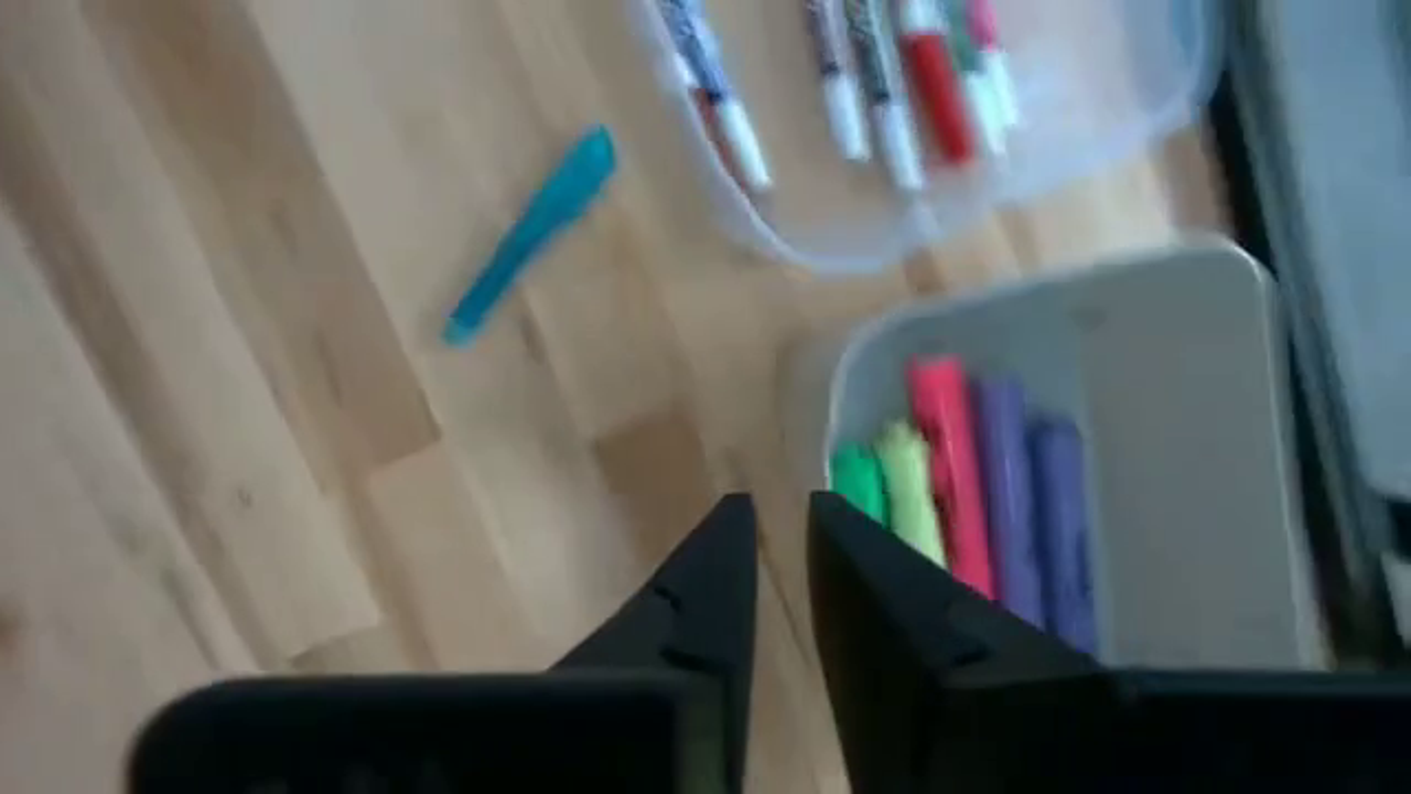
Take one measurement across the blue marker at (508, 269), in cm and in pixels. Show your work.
Actual size ≈ 8.6 cm
Opposite edges: (450, 345), (610, 139)
Size in pixels = √((610 - 450)² + (345 - 139)²) = 261 px
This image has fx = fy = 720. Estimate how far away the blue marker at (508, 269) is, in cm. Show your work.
Distance = focal length × actual size / size in pixels = 720 × 8.6 / 261 = 23.7 cm
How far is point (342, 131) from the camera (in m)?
0.227
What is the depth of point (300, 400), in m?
0.233
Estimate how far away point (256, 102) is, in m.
0.221
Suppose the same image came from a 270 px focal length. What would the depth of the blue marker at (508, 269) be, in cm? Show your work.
Distance = focal length × actual size / size in pixels = 270 × 8.6 / 261 = 8.9 cm
